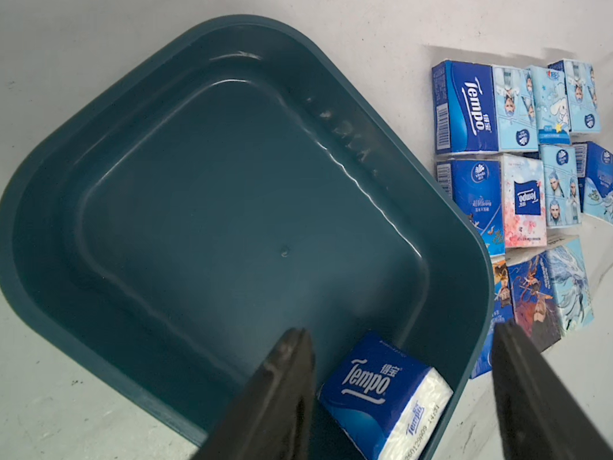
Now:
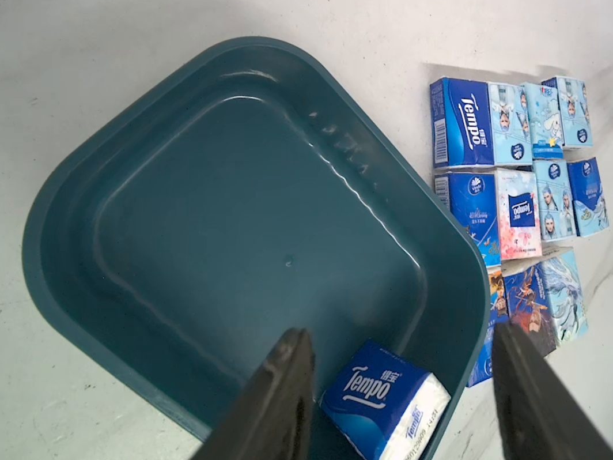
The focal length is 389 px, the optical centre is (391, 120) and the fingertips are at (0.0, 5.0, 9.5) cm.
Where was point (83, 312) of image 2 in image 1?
[64, 307]
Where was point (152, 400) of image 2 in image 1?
[137, 400]
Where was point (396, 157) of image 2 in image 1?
[397, 145]
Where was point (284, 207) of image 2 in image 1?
[280, 196]
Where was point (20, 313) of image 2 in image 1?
[0, 308]
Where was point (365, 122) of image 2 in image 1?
[364, 108]
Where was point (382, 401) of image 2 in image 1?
[382, 396]
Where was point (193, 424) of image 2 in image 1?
[182, 424]
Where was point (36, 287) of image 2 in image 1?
[8, 283]
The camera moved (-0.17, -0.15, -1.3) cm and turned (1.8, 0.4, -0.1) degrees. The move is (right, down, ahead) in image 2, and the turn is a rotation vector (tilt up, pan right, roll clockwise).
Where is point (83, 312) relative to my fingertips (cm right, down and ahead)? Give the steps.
Match in image 1: (64, 307)
Lens distortion: small
Corrected for the turn = (64, 307) rotated by (-1.8, -0.4, 0.1) degrees = (54, 323)
Shift in x = 54 - 83 = -29 px
Pixels from centre = 54 - 391 = -337 px
Depth = (focal length * move right - pixels from centre * move ahead) / shift = (389 * (-0.17) - (-337) * (-1.3)) / (-29) = (-66.13 - 438.1) / (-29) = -504.23 / (-29) = 17.4 cm
Right of the camera ≈ -13.9 cm
Down from the camera ≈ 8.1 cm
From the fingertips = (right, down, depth) - fingertips = (-13.9, 8.1, 17.4) - (0.0, 5.0, 9.5) = (-13.9, 3.1, 7.9) cm
Between the fingers? no
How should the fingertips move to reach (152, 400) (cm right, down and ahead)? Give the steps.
Match in image 1: (137, 400)
Lens distortion: small
Corrected for the turn = (137, 400) rotated by (-1.8, -0.4, 0.1) degrees = (127, 420)
Shift in x = 127 - 152 = -25 px
Pixels from centre = 127 - 391 = -264 px
Depth = (focal length * move right - pixels from centre * move ahead) / shift = (389 * (-0.17) - (-264) * (-1.3)) / (-25) = (-66.13 - 343.2) / (-25) = -409.33 / (-25) = 16.4 cm
Right of the camera ≈ -10.1 cm
Down from the camera ≈ 11.1 cm
From the fingertips = (right, down, depth) - fingertips = (-10.1, 11.1, 16.4) - (0.0, 5.0, 9.5) = (-10.1, 6.1, 6.9) cm
Between the fingers? no
